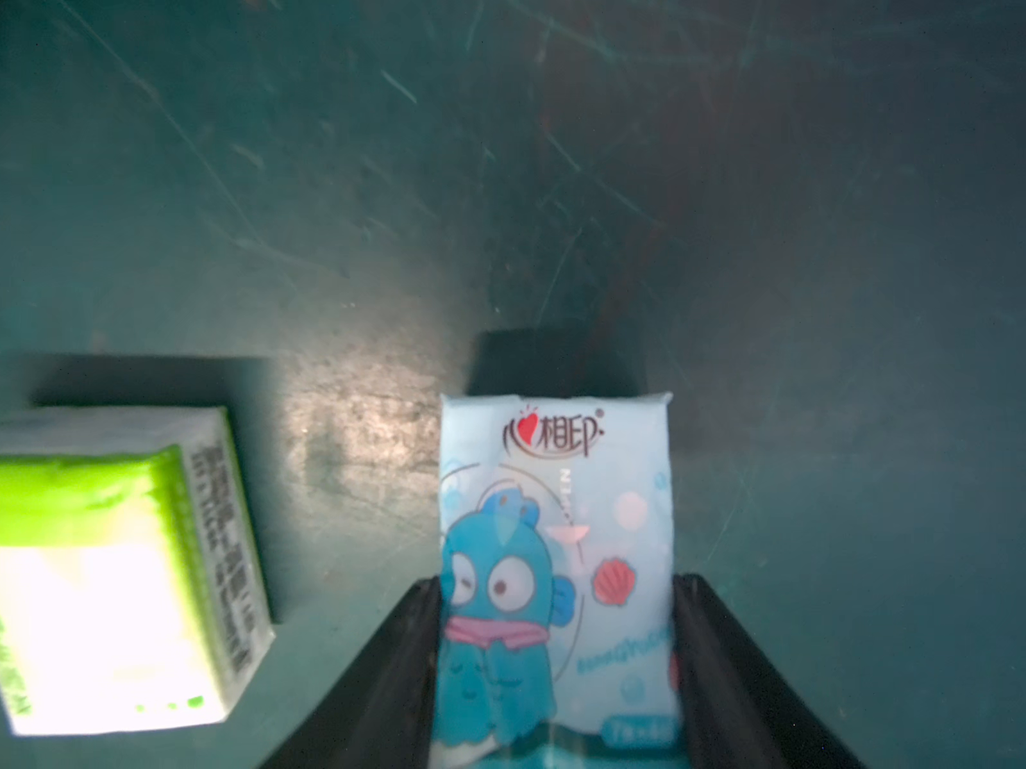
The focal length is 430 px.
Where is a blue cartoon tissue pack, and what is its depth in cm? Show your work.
Location: (555, 489)
Edge pixels: (440, 582), (670, 579)
Size in pixels = sqrt((670 - 440)^2 + (582 - 579)^2) = 230 px
Actual size ≈ 4.8 cm
Distance = focal length * actual size / size in pixels = 430 * 4.8 / 230 = 9.0 cm
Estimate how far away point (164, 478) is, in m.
0.10
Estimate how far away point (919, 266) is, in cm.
12.0
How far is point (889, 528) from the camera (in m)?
0.14
